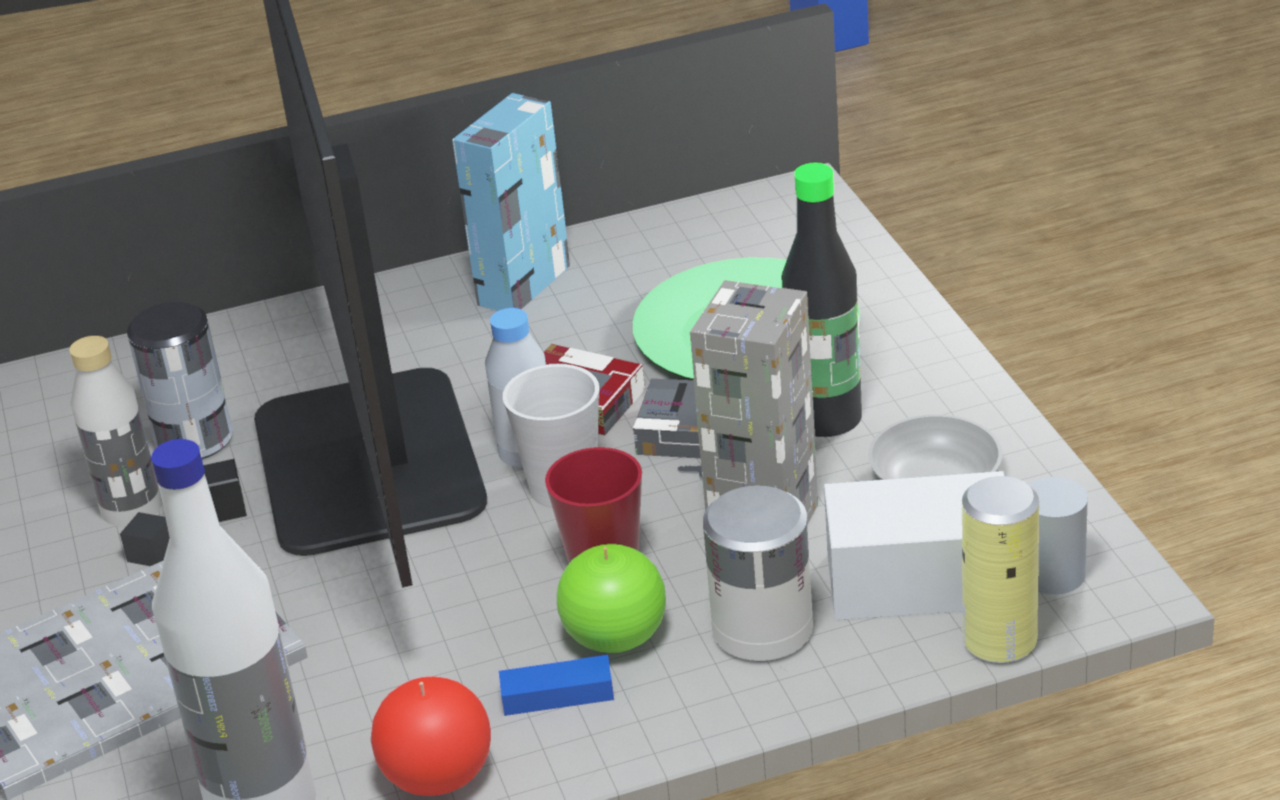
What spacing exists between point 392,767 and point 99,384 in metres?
0.442

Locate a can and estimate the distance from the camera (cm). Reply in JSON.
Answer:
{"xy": [758, 572], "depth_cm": 165.2}

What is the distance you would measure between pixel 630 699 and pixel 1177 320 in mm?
1628

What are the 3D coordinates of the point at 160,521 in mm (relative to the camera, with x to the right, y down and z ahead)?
(-379, 96, 1858)

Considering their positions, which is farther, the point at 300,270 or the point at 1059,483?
the point at 300,270

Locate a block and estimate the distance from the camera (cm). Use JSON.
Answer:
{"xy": [556, 685], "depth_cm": 167.5}

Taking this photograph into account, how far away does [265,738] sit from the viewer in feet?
5.103

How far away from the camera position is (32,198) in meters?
2.044

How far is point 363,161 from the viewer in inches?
83.76

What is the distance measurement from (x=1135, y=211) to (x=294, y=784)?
6.741 ft

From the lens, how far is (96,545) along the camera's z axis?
1.887m

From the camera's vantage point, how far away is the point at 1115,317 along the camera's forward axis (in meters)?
3.129

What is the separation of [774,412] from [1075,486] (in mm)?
228

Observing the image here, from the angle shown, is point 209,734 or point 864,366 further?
point 864,366

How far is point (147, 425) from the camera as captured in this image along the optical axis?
202.0 cm

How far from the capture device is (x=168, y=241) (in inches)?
82.99

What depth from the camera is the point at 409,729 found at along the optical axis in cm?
157.8

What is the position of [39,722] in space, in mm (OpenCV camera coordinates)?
(-434, 233, 1700)

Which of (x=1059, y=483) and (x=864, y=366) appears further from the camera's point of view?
(x=864, y=366)
